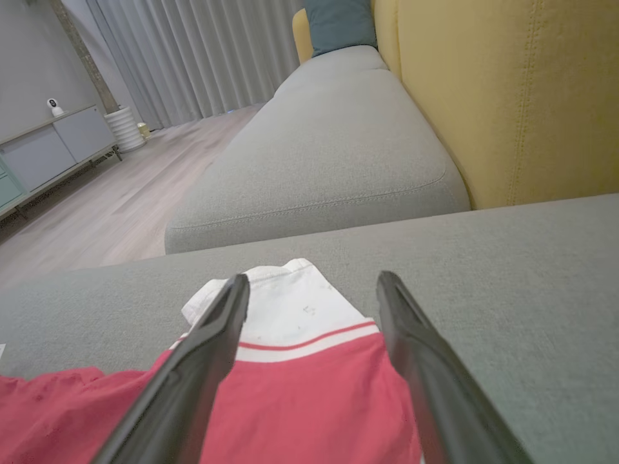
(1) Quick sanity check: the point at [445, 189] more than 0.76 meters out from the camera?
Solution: No
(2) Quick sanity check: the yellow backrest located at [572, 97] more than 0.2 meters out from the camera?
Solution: Yes
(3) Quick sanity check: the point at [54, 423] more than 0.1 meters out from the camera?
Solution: Yes
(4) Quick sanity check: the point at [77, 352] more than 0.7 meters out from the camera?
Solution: No
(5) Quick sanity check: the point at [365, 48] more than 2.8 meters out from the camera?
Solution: No
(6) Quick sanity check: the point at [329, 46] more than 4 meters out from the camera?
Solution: No
